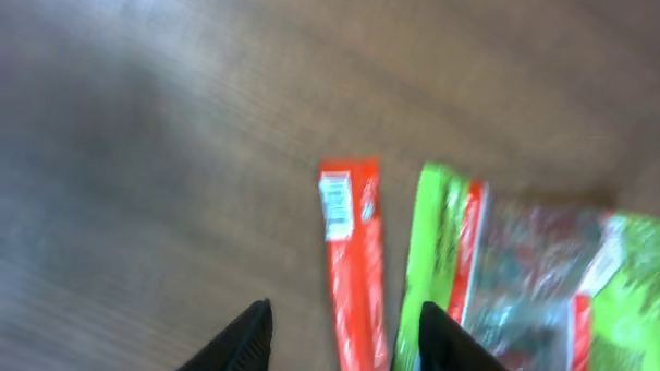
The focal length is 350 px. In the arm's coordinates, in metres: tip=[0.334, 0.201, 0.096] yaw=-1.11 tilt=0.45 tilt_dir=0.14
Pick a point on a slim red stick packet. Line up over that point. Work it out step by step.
Slim red stick packet: at (354, 264)
Where the gripper would land: (317, 247)
Error right in the image ≈ 0.021 m
Error up in the image ≈ -0.010 m
Image right, in the arm's axes = (cos(yaw), sin(yaw)) = (cos(-1.11), sin(-1.11)) = (0.445, -0.896)
Image up, in the arm's axes = (-sin(yaw), cos(yaw)) = (0.896, 0.445)
Move = error right × image right + error up × image up = 0.021 × (0.445, -0.896) + (-0.010) × (0.896, 0.445) = (0.000, -0.023) m
Target = tip + move = (0.334, 0.201) + (0.000, -0.023) = (0.334, 0.178) m
Length of the move = √(0.000² + (-0.023)²) = 0.023 m
Already lined up (within 0.02 m)? 0.023 ≥ 0.02, so no
